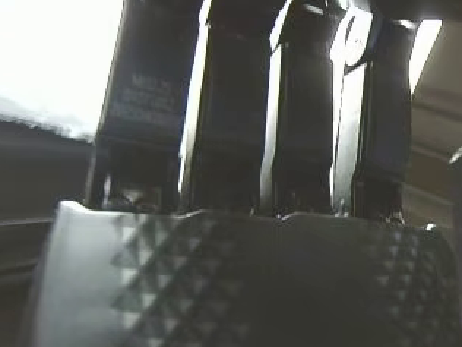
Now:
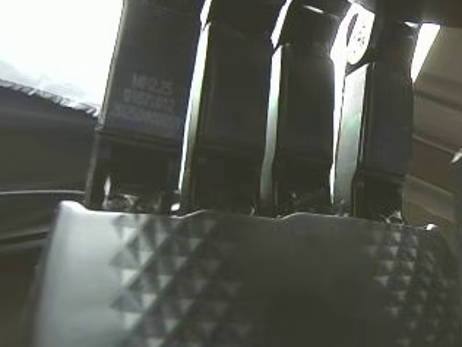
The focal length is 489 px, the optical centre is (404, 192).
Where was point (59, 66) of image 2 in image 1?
[58, 99]
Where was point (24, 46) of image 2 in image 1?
[23, 81]
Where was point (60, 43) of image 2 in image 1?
[58, 76]
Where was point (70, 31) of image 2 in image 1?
[67, 64]
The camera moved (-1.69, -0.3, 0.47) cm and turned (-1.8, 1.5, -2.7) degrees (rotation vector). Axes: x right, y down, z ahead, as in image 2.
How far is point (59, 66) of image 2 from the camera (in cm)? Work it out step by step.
In image 1: (58, 99)
Lens distortion: too large to triangulate
Estimated depth ≈ 37.7 cm
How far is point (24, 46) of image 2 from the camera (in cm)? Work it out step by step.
In image 1: (23, 81)
Lens distortion: too large to triangulate
Estimated depth ≈ 35.0 cm
